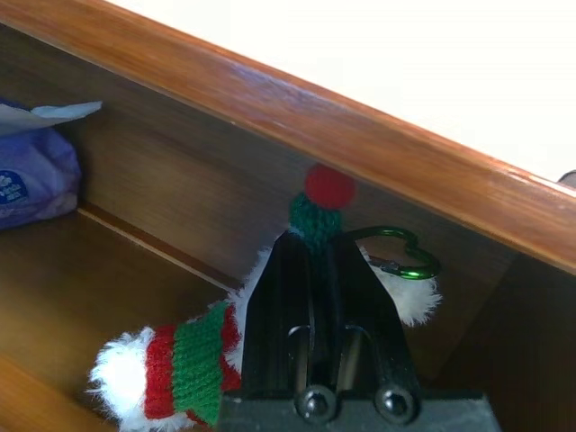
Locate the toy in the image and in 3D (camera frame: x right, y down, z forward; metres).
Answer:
(180,360), at (-0.035, 0.049, 0.120)

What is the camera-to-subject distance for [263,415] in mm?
57

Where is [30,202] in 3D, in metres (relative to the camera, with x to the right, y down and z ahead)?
(-0.182, -0.010, 0.253)

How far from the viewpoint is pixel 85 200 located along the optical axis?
315 mm

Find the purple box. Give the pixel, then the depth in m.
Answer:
(37, 171), 0.254 m

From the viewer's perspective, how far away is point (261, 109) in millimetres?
71

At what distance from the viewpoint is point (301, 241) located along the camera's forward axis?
0.297ft

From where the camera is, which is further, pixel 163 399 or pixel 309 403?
pixel 163 399

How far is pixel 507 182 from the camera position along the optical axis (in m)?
0.066

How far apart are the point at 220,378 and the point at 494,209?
0.094 meters

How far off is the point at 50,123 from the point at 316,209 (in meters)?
0.251

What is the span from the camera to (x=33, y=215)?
263 millimetres

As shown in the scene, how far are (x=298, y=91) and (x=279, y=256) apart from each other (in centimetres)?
3.8

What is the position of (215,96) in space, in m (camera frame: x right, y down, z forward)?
(-0.014, -0.024, 0.072)

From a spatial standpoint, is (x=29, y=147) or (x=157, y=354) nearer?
(x=157, y=354)

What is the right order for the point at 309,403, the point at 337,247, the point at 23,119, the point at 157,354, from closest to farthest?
the point at 309,403 → the point at 337,247 → the point at 157,354 → the point at 23,119

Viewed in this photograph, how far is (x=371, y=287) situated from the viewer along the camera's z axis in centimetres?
7.5

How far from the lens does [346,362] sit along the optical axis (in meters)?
0.068
